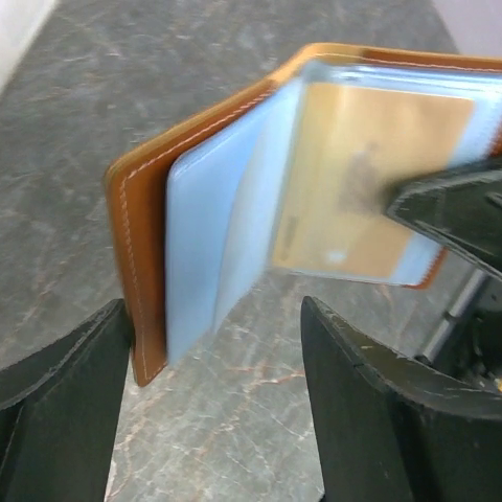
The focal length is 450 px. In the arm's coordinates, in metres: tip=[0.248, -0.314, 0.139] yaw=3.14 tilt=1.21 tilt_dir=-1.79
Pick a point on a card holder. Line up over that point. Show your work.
Card holder: pixel (192, 256)
Where the gripper would land: (209, 310)
Gap right in the image ~ -0.018 m
Gap up in the image ~ 0.011 m
Image right, in the arm's axes = (cos(yaw), sin(yaw)) = (cos(3.14), sin(3.14)) = (-1.000, 0.002)
Image up, in the arm's axes = (-sin(yaw), cos(yaw)) = (-0.002, -1.000)
Move = gap right * image right + gap up * image up = -0.018 * (-1.000, 0.002) + 0.011 * (-0.002, -1.000) = (0.018, -0.011) m
Target = tip + move = (0.248, -0.314) + (0.018, -0.011) = (0.266, -0.325) m
Distance to move = sqrt(0.018**2 + (-0.011)**2) = 0.021 m
Already lined up (within 0.02 m)? 0.021 >= 0.02, so no
